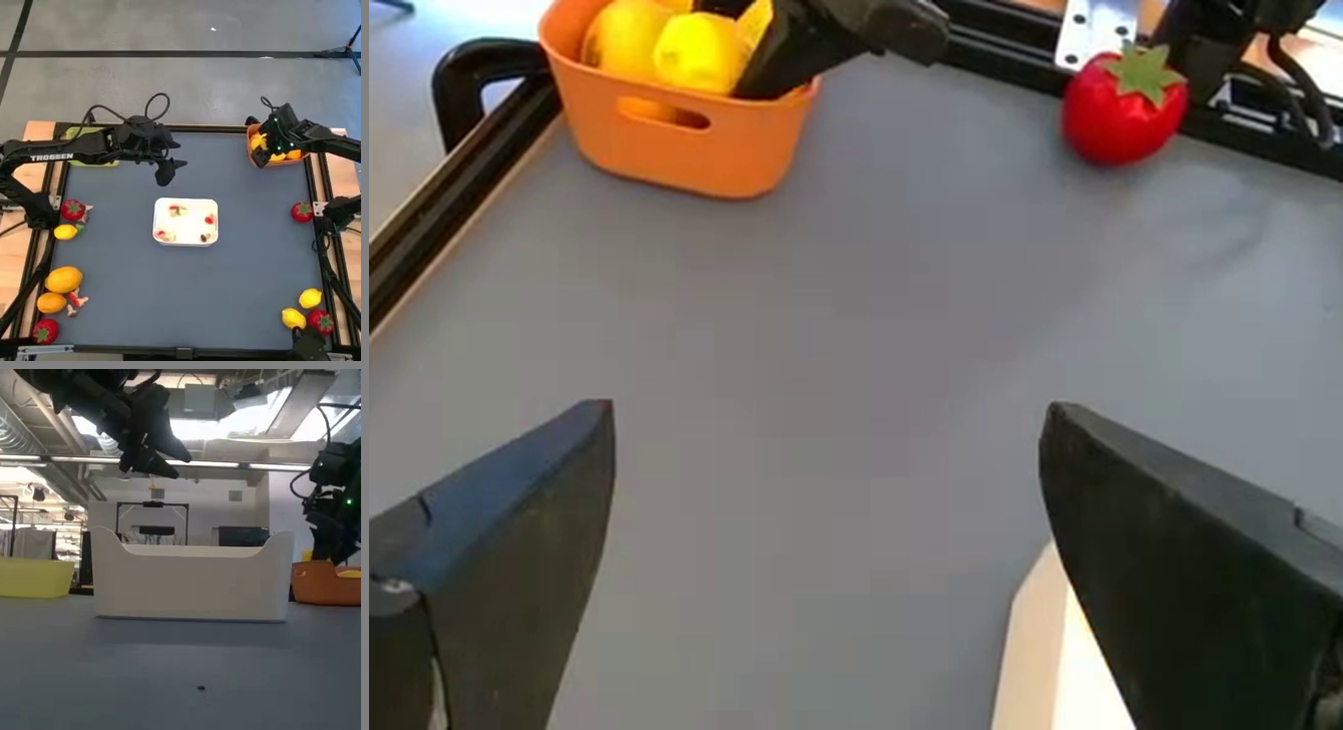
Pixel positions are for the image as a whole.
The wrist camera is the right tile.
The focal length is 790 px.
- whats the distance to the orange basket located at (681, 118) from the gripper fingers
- 31.0 centimeters in a straight line.
